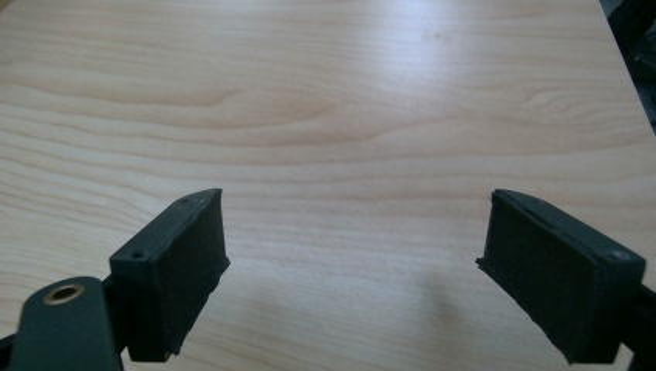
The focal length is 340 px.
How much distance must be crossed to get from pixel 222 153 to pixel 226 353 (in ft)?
0.274

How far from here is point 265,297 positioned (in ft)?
0.394

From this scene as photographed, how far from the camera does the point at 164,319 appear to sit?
0.210 feet

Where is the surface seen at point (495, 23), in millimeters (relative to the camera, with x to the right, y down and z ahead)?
(101, -97, 201)

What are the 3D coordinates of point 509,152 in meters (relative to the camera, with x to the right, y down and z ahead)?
(0.082, -0.015, 0.151)

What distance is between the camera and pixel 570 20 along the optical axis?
0.200 meters

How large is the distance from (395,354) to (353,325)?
16mm

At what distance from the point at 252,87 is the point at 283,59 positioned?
0.087 feet

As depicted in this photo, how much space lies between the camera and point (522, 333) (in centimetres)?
11.2

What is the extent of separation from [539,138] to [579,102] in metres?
0.035

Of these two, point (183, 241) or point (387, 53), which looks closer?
point (183, 241)

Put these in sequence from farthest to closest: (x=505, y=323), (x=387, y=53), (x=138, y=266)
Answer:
1. (x=387, y=53)
2. (x=505, y=323)
3. (x=138, y=266)

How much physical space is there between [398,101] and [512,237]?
0.337 feet

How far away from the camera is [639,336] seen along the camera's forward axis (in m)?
0.060

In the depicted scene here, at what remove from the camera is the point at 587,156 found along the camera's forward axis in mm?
149

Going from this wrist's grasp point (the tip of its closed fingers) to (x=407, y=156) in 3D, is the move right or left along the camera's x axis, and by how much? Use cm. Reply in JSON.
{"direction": "right", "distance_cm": 2.7}

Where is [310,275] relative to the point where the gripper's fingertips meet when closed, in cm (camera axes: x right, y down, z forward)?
(-1.5, 2.7, 1.1)

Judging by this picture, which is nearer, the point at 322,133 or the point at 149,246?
the point at 149,246

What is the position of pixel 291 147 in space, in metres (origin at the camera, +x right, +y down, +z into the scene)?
(-0.016, -0.017, 0.155)

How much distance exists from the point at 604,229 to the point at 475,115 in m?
0.071

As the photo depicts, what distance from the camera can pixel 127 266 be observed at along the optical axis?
2.38 inches

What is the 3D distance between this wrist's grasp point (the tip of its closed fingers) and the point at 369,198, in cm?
2.9

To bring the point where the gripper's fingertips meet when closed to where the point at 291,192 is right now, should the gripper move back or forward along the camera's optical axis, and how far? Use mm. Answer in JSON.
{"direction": "forward", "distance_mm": 30}

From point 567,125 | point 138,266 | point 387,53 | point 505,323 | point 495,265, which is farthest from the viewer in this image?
point 387,53

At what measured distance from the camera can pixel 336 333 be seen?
0.113 meters

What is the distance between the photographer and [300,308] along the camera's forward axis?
0.118 meters

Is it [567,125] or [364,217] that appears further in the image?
[567,125]
